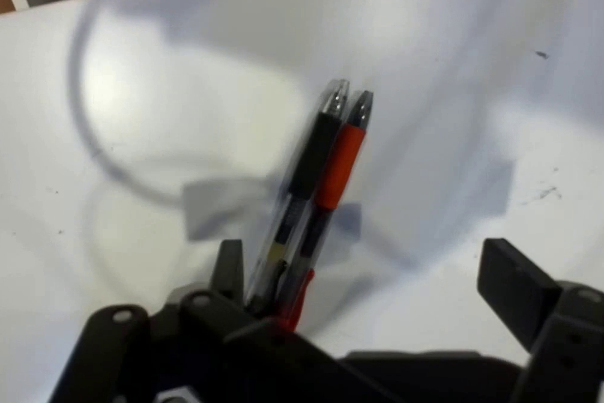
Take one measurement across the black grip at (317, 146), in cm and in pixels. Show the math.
True size ~ 3.9 cm
Edges: (297, 197), (330, 116)
Apparent size = sqrt((330 - 297)**2 + (197 - 116)**2) = 87 px
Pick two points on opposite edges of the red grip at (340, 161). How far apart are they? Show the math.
True size ~ 3.9 cm
Edges: (324, 207), (354, 126)
Apparent size = sqrt((354 - 324)**2 + (207 - 126)**2) = 86 px
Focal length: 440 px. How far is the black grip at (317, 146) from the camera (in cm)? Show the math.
Distance from the camera = focal length * true size / apparent size = 440 * 3.9 / 87 = 19.7 cm
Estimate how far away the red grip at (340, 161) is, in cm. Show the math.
Distance from the camera = focal length * true size / apparent size = 440 * 3.9 / 86 = 20.0 cm
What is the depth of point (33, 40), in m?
0.173
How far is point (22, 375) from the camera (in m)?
0.219
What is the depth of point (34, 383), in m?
0.222
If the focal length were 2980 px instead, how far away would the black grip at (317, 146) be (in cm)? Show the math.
Distance from the camera = focal length * true size / apparent size = 2980 * 3.9 / 87 = 133.6 cm
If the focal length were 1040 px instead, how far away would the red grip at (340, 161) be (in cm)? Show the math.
Distance from the camera = focal length * true size / apparent size = 1040 * 3.9 / 86 = 47.2 cm
